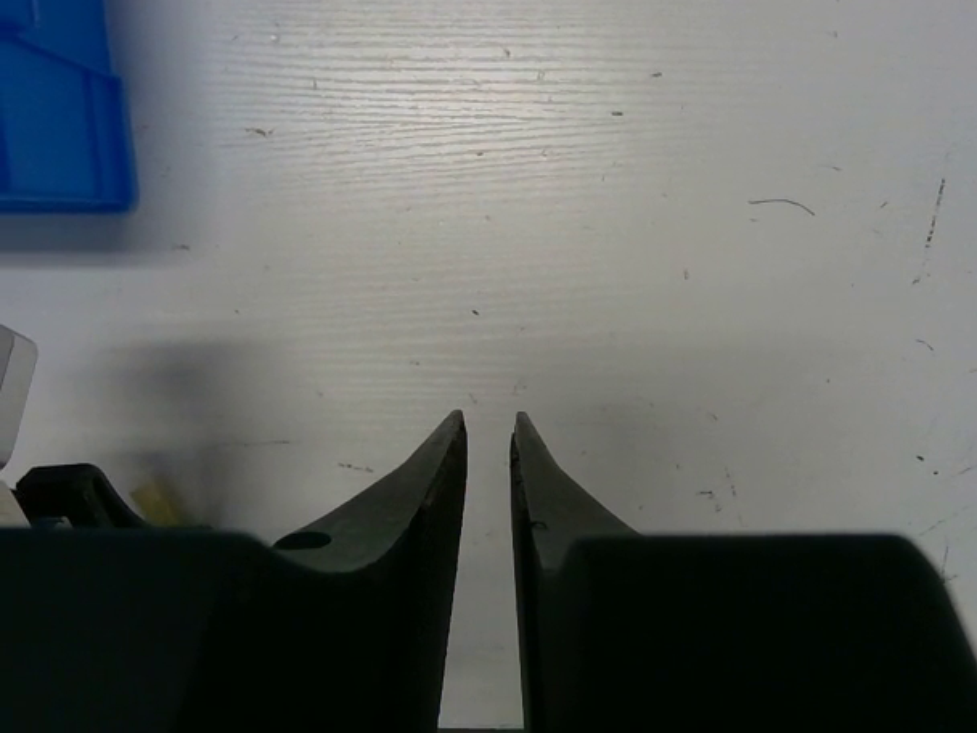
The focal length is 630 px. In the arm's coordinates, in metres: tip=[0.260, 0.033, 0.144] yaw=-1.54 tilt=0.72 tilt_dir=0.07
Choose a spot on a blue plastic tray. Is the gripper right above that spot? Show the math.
Blue plastic tray: at (66, 139)
Where the gripper would land: (511, 343)
Offset right in the image ≈ -0.162 m
Offset up in the image ≈ 0.080 m
Image right, in the arm's axes = (cos(yaw), sin(yaw)) = (cos(-1.54), sin(-1.54)) = (0.031, -1.000)
Image up, in the arm's axes = (-sin(yaw), cos(yaw)) = (1.000, 0.031)
Move = offset right · image right + offset up · image up = -0.162 · (0.031, -1.000) + 0.080 · (1.000, 0.031) = (0.075, 0.164) m
Goal = tip + move = (0.260, 0.033) + (0.075, 0.164) = (0.335, 0.197) m
Length of the move = √(0.075² + 0.164²) = 0.180 m
Lined up (within 0.02 m)? 0.180 ≥ 0.02, so no
